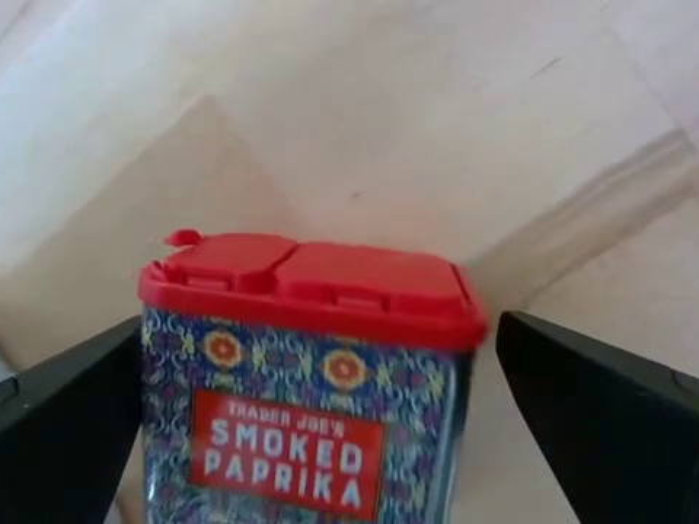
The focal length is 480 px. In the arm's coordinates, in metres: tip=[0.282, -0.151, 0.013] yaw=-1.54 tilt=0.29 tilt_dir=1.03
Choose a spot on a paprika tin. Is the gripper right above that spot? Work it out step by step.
Paprika tin: at (312, 380)
Where the gripper would land: (340, 339)
Error right in the picture ≈ -0.001 m
Error up in the picture ≈ 0.002 m
Picture right, in the arm's axes = (cos(yaw), sin(yaw)) = (cos(-1.54), sin(-1.54)) = (0.031, -1.000)
Picture up, in the arm's axes = (-sin(yaw), cos(yaw)) = (1.000, 0.031)
Move = error right × picture right + error up × picture up = -0.001 × (0.031, -1.000) + 0.002 × (1.000, 0.031) = (0.002, 0.001) m
New position = tip + move = (0.282, -0.151) + (0.002, 0.001) = (0.284, -0.150) m
Distance to move = √(0.002² + 0.001²) = 0.002 m
Lined up (within 0.02 m)? 0.002 < 0.02, so yes
